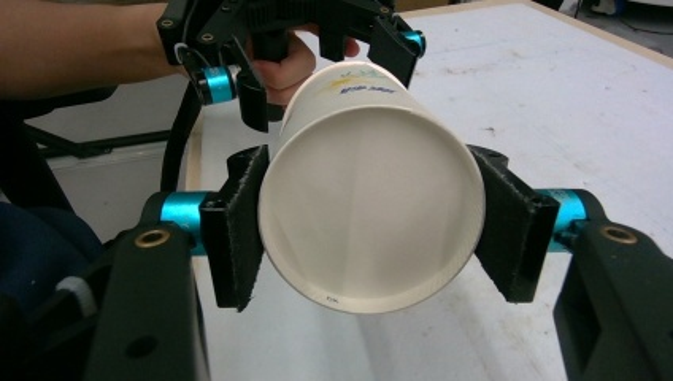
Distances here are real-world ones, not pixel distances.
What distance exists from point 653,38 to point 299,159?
8.994 feet

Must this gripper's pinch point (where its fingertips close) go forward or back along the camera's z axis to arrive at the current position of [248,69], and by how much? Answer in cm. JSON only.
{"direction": "forward", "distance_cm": 3.3}

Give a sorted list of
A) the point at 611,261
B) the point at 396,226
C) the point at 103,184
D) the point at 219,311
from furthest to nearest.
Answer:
1. the point at 103,184
2. the point at 219,311
3. the point at 396,226
4. the point at 611,261

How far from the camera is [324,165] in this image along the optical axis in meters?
0.078

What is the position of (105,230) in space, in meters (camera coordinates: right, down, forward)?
(-0.734, 0.130, 1.091)

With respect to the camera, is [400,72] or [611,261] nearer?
[611,261]

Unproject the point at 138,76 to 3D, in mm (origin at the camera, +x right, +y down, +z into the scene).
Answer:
(-176, -101, 305)

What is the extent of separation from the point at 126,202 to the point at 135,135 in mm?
390

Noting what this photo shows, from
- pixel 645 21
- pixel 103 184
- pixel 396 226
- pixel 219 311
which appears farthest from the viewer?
pixel 645 21

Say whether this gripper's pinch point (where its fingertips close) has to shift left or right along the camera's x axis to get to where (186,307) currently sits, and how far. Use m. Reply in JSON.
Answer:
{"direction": "left", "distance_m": 0.032}

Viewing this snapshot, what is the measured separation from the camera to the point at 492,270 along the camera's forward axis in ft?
0.279

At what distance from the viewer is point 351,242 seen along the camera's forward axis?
84 millimetres

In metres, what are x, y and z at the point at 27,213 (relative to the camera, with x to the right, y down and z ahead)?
(-0.268, 0.020, 0.298)

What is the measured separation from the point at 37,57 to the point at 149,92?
164.0cm

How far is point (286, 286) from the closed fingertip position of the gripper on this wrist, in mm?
117

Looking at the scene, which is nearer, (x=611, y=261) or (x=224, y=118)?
(x=611, y=261)

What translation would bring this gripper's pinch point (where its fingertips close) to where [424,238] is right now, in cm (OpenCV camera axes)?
(1.3, 0.5, -2.9)

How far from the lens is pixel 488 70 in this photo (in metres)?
0.396

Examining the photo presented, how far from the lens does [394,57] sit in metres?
0.177

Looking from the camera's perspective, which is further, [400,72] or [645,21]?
[645,21]

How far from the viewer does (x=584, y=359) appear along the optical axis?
0.064 m

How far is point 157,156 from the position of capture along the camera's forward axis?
1347 millimetres

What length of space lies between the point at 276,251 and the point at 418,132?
43 mm

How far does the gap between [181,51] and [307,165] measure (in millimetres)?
120

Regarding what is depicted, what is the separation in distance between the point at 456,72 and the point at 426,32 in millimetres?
125

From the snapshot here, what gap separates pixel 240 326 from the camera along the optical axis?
193 millimetres

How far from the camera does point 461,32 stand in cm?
48.1
